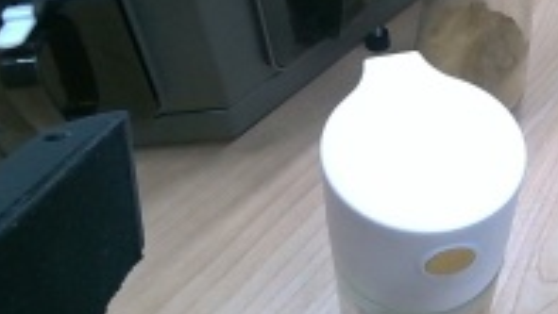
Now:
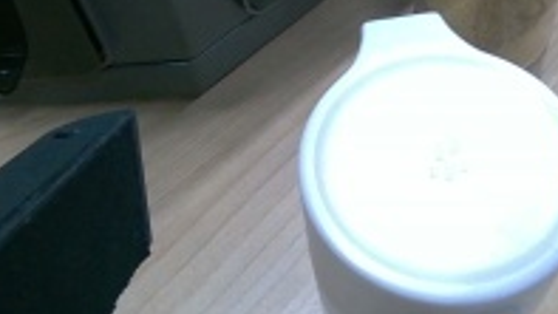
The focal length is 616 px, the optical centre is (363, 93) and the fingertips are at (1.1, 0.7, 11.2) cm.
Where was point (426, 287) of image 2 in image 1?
[407, 224]
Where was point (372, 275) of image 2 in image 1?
[366, 215]
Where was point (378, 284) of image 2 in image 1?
[370, 220]
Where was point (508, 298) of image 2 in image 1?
[471, 227]
